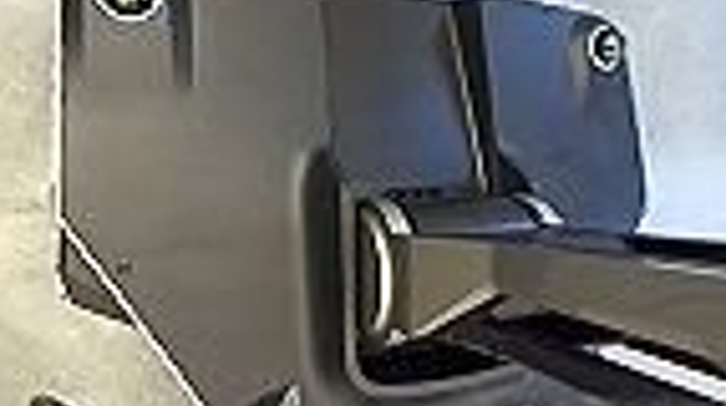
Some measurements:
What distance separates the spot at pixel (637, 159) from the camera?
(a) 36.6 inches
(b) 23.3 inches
(b) 23.3 inches
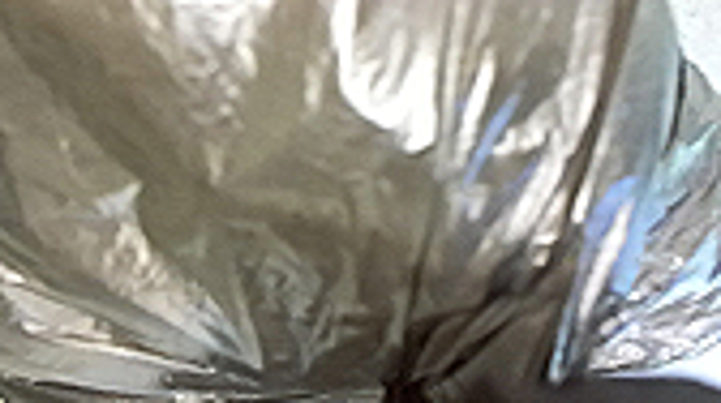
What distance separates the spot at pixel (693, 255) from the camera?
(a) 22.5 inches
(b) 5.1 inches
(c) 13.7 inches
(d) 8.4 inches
(b) 5.1 inches
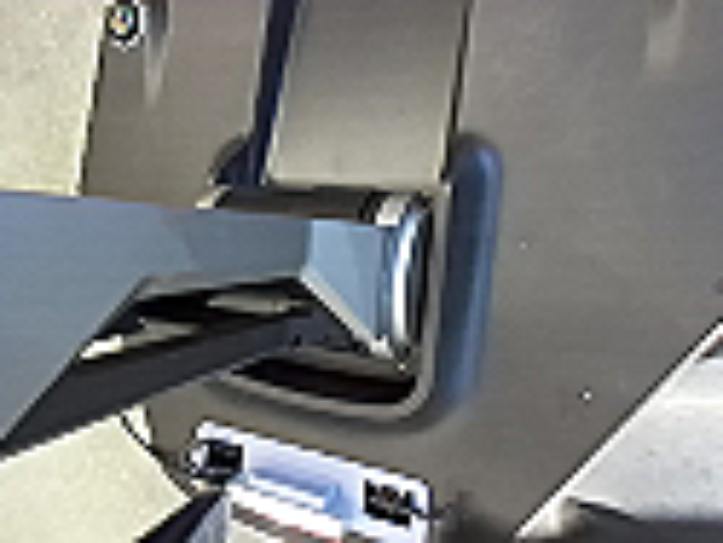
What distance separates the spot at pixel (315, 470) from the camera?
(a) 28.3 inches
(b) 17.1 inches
(b) 17.1 inches
